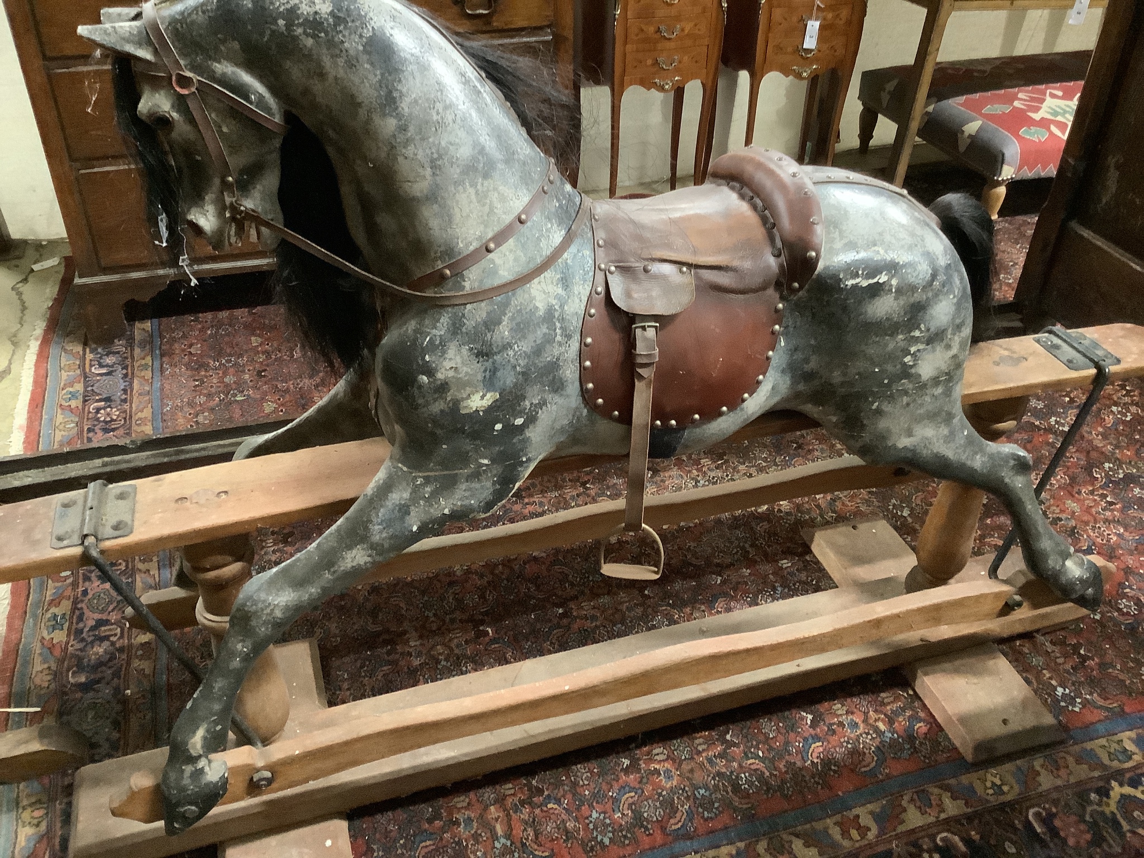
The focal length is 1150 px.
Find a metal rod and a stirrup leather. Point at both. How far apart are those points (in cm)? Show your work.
Metal rod: at (1056, 459), depth ~ 158.4 cm
Stirrup leather: at (638, 456), depth ~ 128.9 cm
Difference across the image ~ 59.4 cm
Depth difference = 158.4 - 128.9 = 29.5 cm
Total distance = sqrt(difference across the image**2 + depth difference**2) = sqrt(59.4**2 + 29.5**2) = 66.3 cm
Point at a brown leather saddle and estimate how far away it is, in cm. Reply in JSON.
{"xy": [694, 304], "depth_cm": 125.0}
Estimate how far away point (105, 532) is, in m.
1.242
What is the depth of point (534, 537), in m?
1.704
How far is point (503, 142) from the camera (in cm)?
114.6
